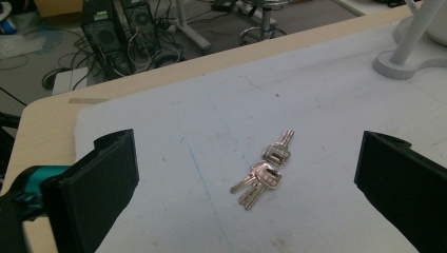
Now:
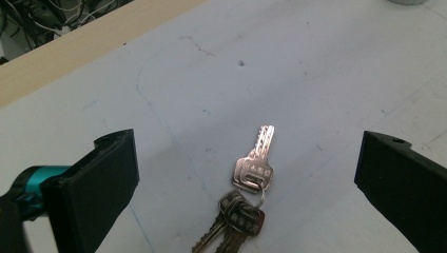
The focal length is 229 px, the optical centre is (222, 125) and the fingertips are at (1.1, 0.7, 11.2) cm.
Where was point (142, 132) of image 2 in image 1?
[207, 122]
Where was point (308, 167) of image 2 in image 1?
[314, 157]
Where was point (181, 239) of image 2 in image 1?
[224, 183]
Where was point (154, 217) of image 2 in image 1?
[208, 168]
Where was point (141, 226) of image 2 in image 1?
[199, 171]
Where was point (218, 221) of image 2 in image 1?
[250, 176]
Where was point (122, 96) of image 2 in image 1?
[198, 101]
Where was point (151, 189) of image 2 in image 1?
[209, 153]
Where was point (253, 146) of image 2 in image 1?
[279, 139]
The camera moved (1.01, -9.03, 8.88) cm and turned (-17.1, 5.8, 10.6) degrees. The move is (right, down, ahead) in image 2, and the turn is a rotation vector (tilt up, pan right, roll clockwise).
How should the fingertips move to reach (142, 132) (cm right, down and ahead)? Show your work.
Match in image 1: (207, 122)
Lens distortion: small
With the camera's turn undone = (207, 122) rotated by (17.1, -5.8, -10.6) degrees = (175, 56)
Shift in y = 56 - 132 = -76 px
Pixels from centre = 56 - 125 = -69 px
Depth = (focal length * move down - pixels from centre * move ahead) / shift = (229 * (-9.03) - (-69) * 8.88) / (-76) = (-2067.87 - (-612.72)) / (-76) = -1455.15 / (-76) = 19.1 cm
Right of the camera = (x - centre x) * depth / focal length = (142 - 222) * 19.1 / 229 = -6.7 cm
Down from the camera = (y - centre y) * depth / focal length = (132 - 125) * 19.1 / 229 = 0.6 cm
From the fingertips = (right, down, depth) - fingertips = (-6.7, 0.6, 19.1) - (1.1, 0.7, 11.2) = (-7.8, -0.1, 7.9) cm
Is that point where the fingertips would close? no
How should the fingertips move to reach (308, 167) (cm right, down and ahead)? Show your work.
Match in image 1: (314, 157)
Lens distortion: small
With the camera's turn undone = (314, 157) rotated by (17.1, -5.8, -10.6) degrees = (287, 73)
Shift in y = 73 - 167 = -94 px
Pixels from centre = 73 - 125 = -52 px
Depth = (focal length * move down - pixels from centre * move ahead) / shift = (229 * (-9.03) - (-52) * 8.88) / (-94) = (-2067.87 - (-461.76)) / (-94) = -1606.11 / (-94) = 17.1 cm
Right of the camera = (x - centre x) * depth / focal length = (308 - 222) * 17.1 / 229 = 6.4 cm
Down from the camera = (y - centre y) * depth / focal length = (167 - 125) * 17.1 / 229 = 3.1 cm
From the fingertips = (right, down, depth) - fingertips = (6.4, 3.1, 17.1) - (1.1, 0.7, 11.2) = (5.3, 2.4, 5.9) cm
Is that point where the fingertips would close? no
